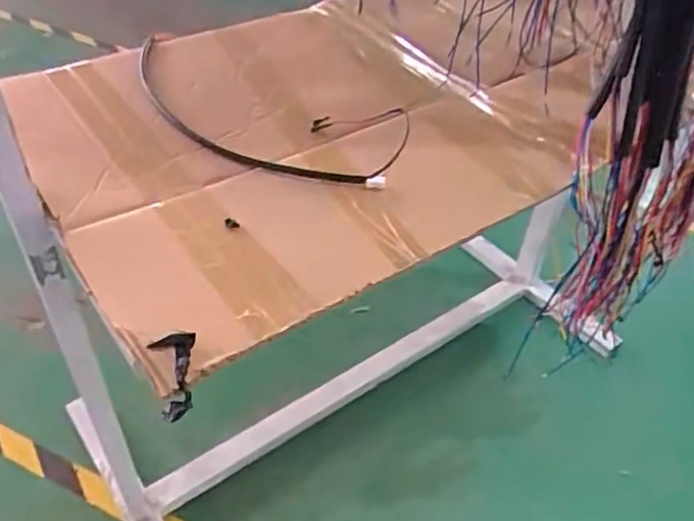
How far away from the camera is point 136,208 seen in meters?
0.589

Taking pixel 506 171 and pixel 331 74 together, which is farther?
pixel 331 74

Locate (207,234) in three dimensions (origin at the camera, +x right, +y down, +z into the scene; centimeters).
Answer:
(-12.7, -2.4, 56.9)

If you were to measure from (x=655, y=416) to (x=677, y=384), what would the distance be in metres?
0.064

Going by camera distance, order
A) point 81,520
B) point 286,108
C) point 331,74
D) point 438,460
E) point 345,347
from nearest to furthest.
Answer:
1. point 286,108
2. point 331,74
3. point 81,520
4. point 438,460
5. point 345,347

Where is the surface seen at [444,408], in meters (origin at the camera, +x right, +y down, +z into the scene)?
(0.178, 0.270, 1.144)

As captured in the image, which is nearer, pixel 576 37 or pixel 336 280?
pixel 336 280

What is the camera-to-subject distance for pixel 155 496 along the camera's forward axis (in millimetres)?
988

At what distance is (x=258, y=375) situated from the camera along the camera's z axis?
1.262 m

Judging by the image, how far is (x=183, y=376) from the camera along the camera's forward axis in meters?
0.460

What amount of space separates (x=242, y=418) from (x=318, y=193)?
2.473ft

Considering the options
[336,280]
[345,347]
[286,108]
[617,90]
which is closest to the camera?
[336,280]

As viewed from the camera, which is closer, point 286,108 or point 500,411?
point 286,108

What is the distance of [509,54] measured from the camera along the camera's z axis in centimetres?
73.3

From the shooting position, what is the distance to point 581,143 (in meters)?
0.653

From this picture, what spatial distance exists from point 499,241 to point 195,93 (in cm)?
86.0

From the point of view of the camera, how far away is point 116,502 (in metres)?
1.006

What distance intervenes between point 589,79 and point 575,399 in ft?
1.843

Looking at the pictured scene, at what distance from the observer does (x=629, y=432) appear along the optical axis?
1.057 metres

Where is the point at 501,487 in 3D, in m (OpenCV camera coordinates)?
(0.261, 0.383, 1.056)

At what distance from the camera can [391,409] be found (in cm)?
114.2

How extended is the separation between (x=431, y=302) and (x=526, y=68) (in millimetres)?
604

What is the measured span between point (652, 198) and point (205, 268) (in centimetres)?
50.9
